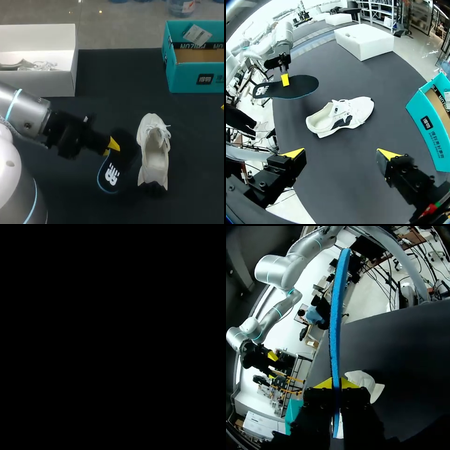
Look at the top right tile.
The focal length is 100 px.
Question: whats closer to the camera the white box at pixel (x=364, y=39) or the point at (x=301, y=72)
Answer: The white box at pixel (x=364, y=39)

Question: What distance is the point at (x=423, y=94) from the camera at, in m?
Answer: 0.247 m

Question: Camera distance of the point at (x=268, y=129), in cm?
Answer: 149.3 cm

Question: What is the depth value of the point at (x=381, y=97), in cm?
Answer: 44.2 cm

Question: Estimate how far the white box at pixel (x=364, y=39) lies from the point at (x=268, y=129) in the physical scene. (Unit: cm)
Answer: 196.1 cm

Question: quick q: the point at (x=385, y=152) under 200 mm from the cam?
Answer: Yes

